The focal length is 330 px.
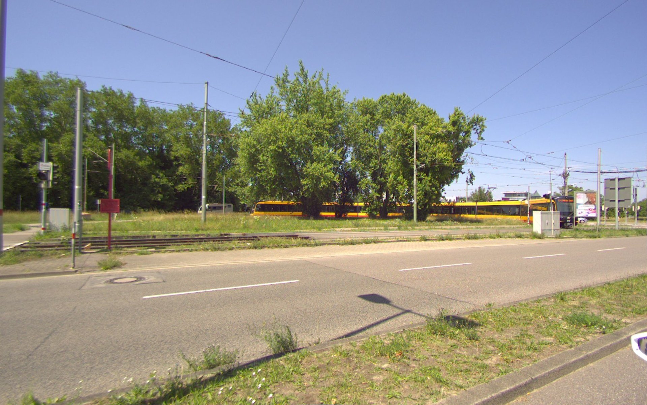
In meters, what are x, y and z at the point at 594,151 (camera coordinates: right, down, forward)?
(36.97, -7.09, 45.62)

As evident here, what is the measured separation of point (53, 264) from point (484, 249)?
14325 mm

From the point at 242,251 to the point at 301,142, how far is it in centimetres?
2983

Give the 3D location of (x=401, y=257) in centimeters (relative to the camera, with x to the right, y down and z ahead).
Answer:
(249, 166, 1101)

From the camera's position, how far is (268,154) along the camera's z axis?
150 ft

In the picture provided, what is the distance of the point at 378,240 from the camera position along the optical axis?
16029mm

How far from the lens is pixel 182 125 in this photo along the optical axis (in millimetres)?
67645

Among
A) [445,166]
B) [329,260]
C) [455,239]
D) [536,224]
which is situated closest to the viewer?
[329,260]

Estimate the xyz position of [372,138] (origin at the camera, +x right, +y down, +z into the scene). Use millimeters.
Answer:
(6332, -8620, 45019)

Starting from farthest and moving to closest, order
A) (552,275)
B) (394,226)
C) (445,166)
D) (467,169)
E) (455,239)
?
(467,169), (445,166), (394,226), (455,239), (552,275)

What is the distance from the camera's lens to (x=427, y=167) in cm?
3945

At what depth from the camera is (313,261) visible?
393 inches

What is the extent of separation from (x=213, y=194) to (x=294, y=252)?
69.1 m

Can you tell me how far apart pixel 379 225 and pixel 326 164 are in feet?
52.3

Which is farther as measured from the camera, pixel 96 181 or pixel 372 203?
pixel 96 181

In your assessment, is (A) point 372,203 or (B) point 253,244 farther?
(A) point 372,203

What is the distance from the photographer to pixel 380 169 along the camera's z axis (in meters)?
47.0

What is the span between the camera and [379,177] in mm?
45290

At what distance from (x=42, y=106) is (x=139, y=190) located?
19.2 meters

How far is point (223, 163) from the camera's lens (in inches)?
2875

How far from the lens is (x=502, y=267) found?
8963 mm

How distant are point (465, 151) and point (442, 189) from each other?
23.0ft
